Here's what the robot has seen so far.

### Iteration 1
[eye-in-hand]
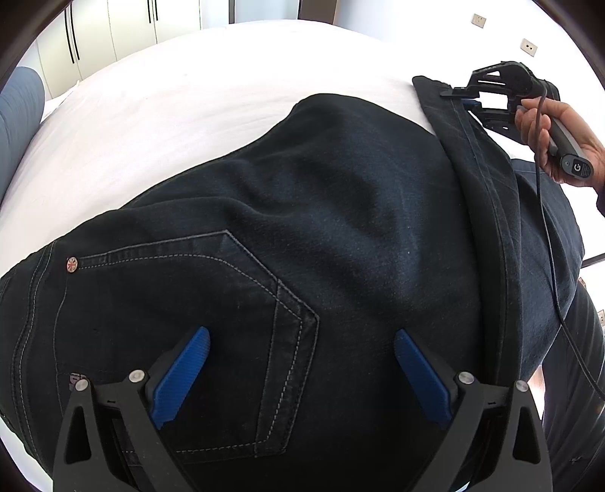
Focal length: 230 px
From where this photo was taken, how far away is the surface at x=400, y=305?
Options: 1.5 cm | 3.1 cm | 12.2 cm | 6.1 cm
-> 12.2 cm

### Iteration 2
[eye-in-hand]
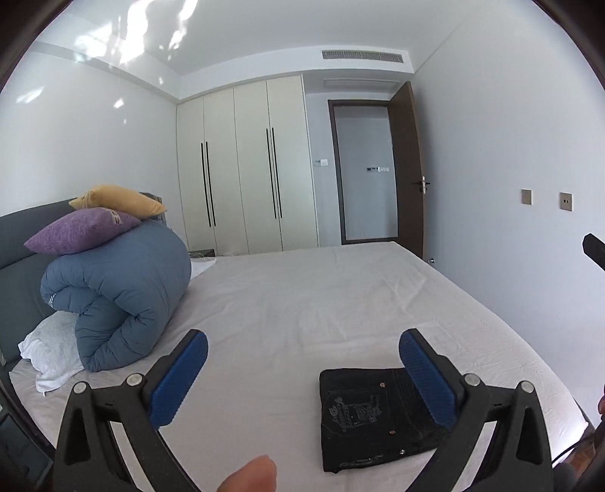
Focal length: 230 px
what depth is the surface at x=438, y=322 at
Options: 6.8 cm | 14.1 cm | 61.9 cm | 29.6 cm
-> 61.9 cm
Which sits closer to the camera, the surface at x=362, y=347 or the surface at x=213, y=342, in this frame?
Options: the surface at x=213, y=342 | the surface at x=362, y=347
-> the surface at x=362, y=347
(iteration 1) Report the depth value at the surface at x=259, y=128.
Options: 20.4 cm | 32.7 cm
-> 20.4 cm
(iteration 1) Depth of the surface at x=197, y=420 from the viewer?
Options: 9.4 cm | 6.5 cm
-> 9.4 cm
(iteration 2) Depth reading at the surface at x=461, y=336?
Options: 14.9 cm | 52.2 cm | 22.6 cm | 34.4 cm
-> 52.2 cm
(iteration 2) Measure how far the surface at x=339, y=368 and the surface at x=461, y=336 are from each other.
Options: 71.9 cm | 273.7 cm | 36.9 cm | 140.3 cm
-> 36.9 cm
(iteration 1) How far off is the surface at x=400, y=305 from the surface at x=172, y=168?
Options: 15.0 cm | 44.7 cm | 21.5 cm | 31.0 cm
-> 21.5 cm
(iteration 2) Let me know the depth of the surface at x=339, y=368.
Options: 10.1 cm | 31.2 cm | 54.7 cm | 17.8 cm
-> 54.7 cm
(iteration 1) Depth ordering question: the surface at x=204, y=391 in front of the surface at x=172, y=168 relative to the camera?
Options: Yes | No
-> Yes
